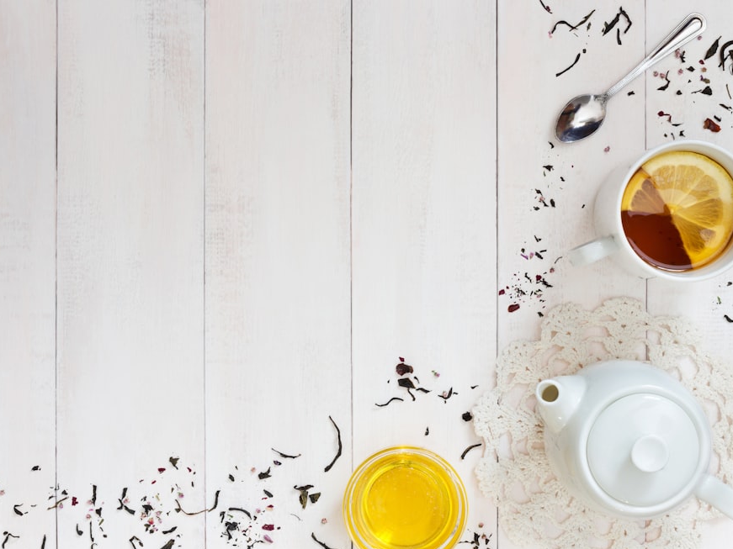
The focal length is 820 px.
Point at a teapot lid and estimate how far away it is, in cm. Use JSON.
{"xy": [643, 450], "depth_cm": 49.9}
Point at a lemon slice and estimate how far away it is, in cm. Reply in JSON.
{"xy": [687, 200], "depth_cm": 54.1}
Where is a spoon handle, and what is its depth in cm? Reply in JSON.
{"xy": [664, 49], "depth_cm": 57.0}
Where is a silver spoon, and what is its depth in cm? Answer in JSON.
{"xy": [597, 104], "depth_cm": 57.2}
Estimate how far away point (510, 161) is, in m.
0.58
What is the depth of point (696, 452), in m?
0.52
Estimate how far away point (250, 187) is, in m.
0.58
